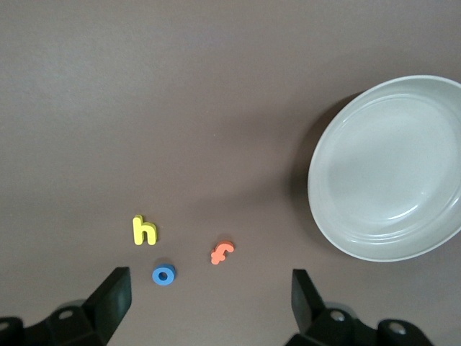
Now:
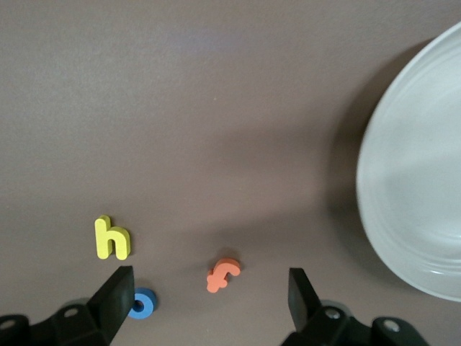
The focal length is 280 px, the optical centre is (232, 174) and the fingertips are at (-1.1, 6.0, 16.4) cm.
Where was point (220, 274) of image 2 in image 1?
[220, 251]
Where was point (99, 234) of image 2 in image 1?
[136, 228]
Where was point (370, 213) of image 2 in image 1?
[315, 201]
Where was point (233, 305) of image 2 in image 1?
[229, 272]
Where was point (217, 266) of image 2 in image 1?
[218, 246]
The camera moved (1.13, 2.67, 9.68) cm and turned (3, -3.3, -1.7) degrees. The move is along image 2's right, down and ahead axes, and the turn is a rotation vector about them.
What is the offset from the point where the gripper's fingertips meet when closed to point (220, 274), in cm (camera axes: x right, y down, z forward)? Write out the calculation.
Same point in image 1: (220, 251)
Lens distortion: small
With the camera's turn undone = (220, 251) rotated by (-3, 3.3, 1.7) degrees = (234, 267)
Parallax in x = 234 - 220 = 14 px
Pixels from centre = 234 - 232 = 2 px
Depth = (focal length × move right - pixels from centre × move ahead) / parallax = (280 × 1.13 - 2 × 9.68) / 14 = (316.4 - 19.36) / 14 = 297.04 / 14 = 21.2 cm
Right of the camera = (x - centre x) × depth / focal length = (220 - 232) × 21.2 / 280 = -0.9 cm
Down from the camera = (y - centre y) × depth / focal length = (274 - 174) × 21.2 / 280 = 7.6 cm
From the fingertips = (right, down, depth) - fingertips = (-0.9, 7.6, 21.2) - (-1.1, 6.0, 16.4) = (0.2, 1.6, 4.8) cm
Between the fingers? no
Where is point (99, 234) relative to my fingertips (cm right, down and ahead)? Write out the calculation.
Same point in image 1: (136, 228)
Lens distortion: small
With the camera's turn undone = (136, 228) rotated by (-3, 3.3, 1.7) degrees = (151, 240)
Parallax in x = 151 - 99 = 52 px
Pixels from centre = 151 - 232 = -81 px
Depth = (focal length × move right - pixels from centre × move ahead) / parallax = (280 × 1.13 - (-81) × 9.68) / 52 = (316.4 - (-784.08)) / 52 = 1100.48 / 52 = 21.2 cm
Right of the camera = (x - centre x) × depth / focal length = (99 - 232) × 21.2 / 280 = -10.1 cm
Down from the camera = (y - centre y) × depth / focal length = (234 - 174) × 21.2 / 280 = 4.5 cm
From the fingertips = (right, down, depth) - fingertips = (-10.1, 4.5, 21.2) - (-1.1, 6.0, 16.4) = (-9.0, -1.5, 4.8) cm
Between the fingers? no
